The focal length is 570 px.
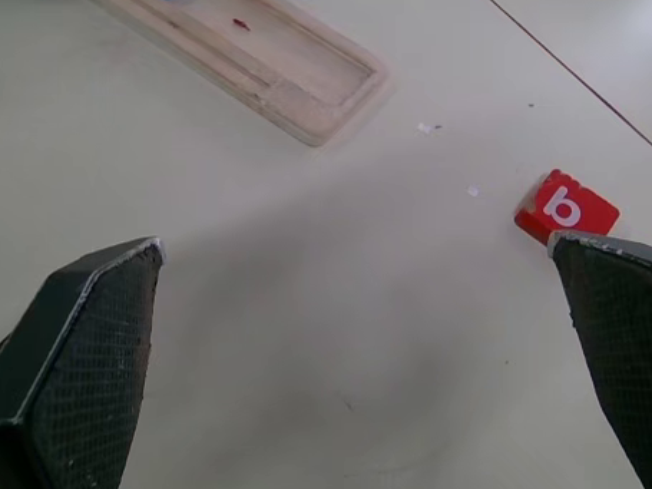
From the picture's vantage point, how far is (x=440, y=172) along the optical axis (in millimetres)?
231

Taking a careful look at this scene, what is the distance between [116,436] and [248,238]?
12.0 centimetres

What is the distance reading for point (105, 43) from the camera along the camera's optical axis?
0.753 ft

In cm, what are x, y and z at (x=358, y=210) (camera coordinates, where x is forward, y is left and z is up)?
(21.2, -1.2, 1.3)

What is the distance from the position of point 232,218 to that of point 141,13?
11.4 centimetres

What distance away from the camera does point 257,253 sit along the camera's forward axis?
0.19m

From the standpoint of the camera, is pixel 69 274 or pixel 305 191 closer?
pixel 69 274

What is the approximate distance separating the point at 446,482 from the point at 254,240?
0.10m

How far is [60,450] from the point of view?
0.202 feet

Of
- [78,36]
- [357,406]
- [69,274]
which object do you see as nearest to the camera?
[69,274]

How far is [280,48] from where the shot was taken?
0.25 m

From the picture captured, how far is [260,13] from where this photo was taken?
0.857 feet

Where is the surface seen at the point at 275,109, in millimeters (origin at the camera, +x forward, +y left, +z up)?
(231, 21, 56)

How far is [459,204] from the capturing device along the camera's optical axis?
224 millimetres

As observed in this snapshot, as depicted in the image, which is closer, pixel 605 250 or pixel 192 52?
pixel 605 250

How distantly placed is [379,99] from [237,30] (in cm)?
7.2

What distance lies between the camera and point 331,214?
0.21m

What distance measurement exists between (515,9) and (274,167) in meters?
0.18

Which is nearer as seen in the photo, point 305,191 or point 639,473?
point 639,473

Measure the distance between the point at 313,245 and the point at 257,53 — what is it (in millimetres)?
101

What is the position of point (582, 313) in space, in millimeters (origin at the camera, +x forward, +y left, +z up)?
(95, -42, -11)

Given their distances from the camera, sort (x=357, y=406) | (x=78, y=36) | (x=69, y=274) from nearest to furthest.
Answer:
1. (x=69, y=274)
2. (x=357, y=406)
3. (x=78, y=36)

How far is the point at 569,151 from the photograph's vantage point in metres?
0.26
